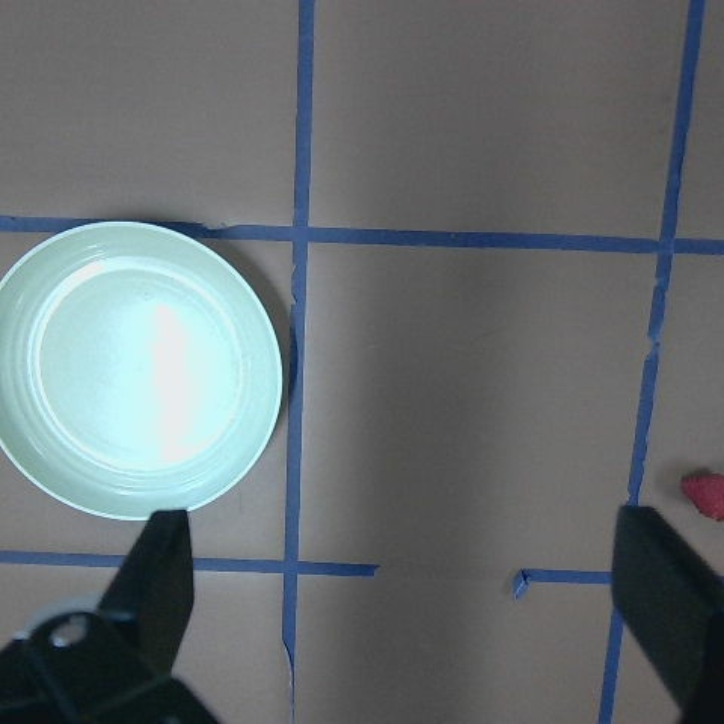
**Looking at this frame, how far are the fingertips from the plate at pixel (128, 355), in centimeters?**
34.7 centimetres

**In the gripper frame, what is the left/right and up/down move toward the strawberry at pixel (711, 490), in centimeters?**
right by 22.2 centimetres, down by 11.2 centimetres

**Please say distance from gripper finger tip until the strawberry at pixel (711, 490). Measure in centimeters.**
38.9 centimetres

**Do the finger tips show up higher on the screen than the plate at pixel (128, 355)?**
no

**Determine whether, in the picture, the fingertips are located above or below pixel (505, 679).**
above

